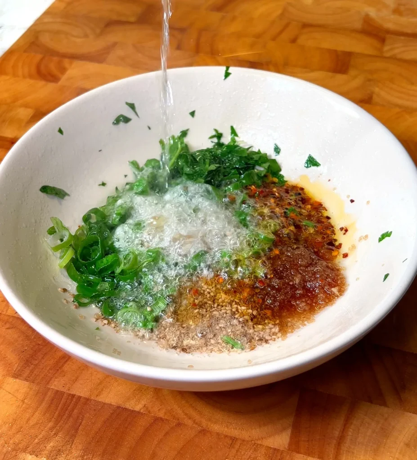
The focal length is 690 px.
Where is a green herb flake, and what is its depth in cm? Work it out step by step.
Location: (54, 191)
Endpoints: (39, 188), (69, 195)
Apparent size = sqrt((69 - 39)^2 + (195 - 188)^2) = 31 px
Actual size ≈ 1.3 cm
Depth = focal length * actual size / apparent size = 690 * 1.3 / 31 = 28.9 cm
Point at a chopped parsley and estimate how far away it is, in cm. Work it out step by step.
Location: (221, 164)
Endpoints: (129, 162), (280, 172)
Apparent size = sqrt((280 - 129)^2 + (172 - 162)^2) = 151 px
Actual size ≈ 6.7 cm
Depth = focal length * actual size / apparent size = 690 * 6.7 / 151 = 30.6 cm
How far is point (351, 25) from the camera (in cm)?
38.4
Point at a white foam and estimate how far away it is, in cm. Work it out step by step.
Location: (181, 223)
Endpoints: (120, 224), (247, 231)
Apparent size = sqrt((247 - 120)^2 + (231 - 224)^2) = 127 px
Actual size ≈ 5.2 cm
Depth = focal length * actual size / apparent size = 690 * 5.2 / 127 = 28.3 cm
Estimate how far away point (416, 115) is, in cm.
33.7
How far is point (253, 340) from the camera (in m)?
0.251
